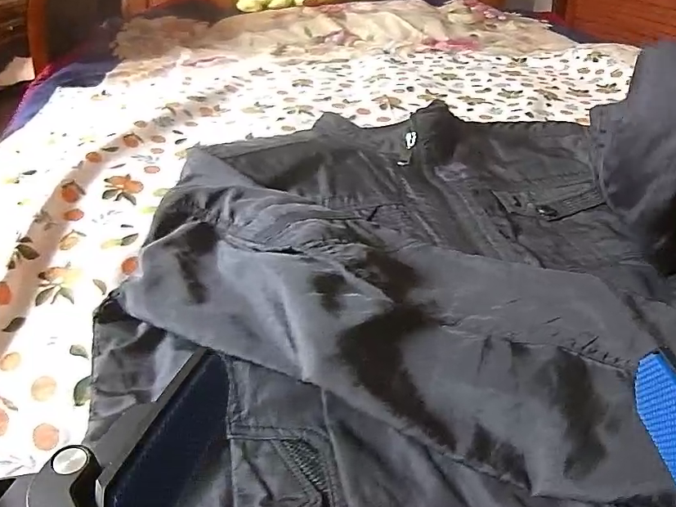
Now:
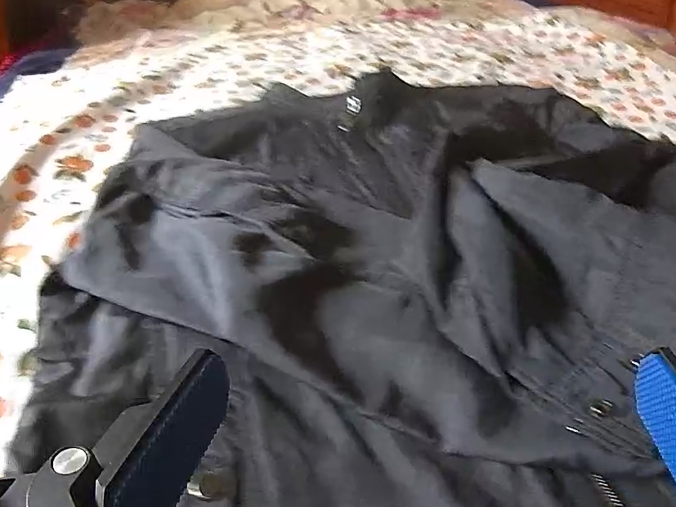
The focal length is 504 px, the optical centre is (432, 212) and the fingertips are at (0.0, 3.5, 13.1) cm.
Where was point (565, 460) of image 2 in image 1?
[646, 498]
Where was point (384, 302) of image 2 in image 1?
[466, 346]
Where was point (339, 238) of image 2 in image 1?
[410, 278]
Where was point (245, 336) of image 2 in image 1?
[329, 379]
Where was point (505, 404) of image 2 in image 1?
[590, 448]
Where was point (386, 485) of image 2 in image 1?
out of view
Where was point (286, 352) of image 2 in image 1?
[373, 396]
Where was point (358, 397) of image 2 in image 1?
[449, 443]
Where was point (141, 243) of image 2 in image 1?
[204, 274]
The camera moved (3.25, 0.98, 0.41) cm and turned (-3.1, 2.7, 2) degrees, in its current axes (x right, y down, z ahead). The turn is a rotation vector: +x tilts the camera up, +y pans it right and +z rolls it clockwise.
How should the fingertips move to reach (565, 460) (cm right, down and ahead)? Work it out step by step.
Match in image 1: (646, 498)
Lens distortion: too large to triangulate
Estimated depth ≈ 17.8 cm
Right of the camera ≈ 5.3 cm
Down from the camera ≈ 9.9 cm
Offset = (right, down, depth) - fingertips = (5.3, 9.9, 17.8) - (0.0, 3.5, 13.1) = (5.3, 6.4, 4.7) cm
Between the fingers? no
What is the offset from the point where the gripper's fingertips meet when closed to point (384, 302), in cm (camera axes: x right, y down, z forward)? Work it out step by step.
Match in image 1: (466, 346)
Lens distortion: small
With the camera's turn undone = (466, 346) rotated by (3.1, -2.7, -2) degrees = (446, 316)
Parallax in x = 446 - 384 = 62 px
Pixels from centre = 446 - 432 = 14 px
Depth = (focal length × move right - pixels from centre × move ahead) / parallax = (504 × 3.25 - 14 × 0.41) / 62 = (1638 - 5.74) / 62 = 1632.26 / 62 = 26.3 cm
Right of the camera = (x - centre x) × depth / focal length = (384 - 432) × 26.3 / 504 = -2.5 cm
Down from the camera = (y - centre y) × depth / focal length = (302 - 212) × 26.3 / 504 = 4.7 cm
Offset = (right, down, depth) - fingertips = (-2.5, 4.7, 26.3) - (0.0, 3.5, 13.1) = (-2.5, 1.2, 13.2) cm
Between the fingers? no
